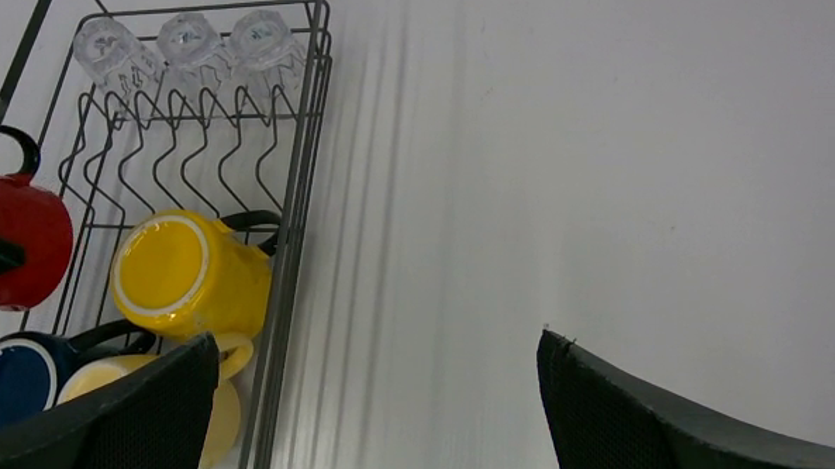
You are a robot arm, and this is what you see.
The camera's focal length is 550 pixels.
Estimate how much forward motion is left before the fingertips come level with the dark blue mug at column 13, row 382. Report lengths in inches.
Roughly 3.7 inches ahead of the tips.
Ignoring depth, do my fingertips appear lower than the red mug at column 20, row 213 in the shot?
Yes.
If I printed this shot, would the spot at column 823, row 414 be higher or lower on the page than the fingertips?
The spot at column 823, row 414 is lower in the shot.
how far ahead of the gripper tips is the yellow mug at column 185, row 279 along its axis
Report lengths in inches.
Still 5.6 inches.
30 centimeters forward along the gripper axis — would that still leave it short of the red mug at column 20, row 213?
No.
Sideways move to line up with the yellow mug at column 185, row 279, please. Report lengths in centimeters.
Approximately 12.2 centimeters left.
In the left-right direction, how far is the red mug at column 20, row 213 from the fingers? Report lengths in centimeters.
That's 21.9 centimeters left.
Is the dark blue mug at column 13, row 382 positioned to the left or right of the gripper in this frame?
Confirmed: left.
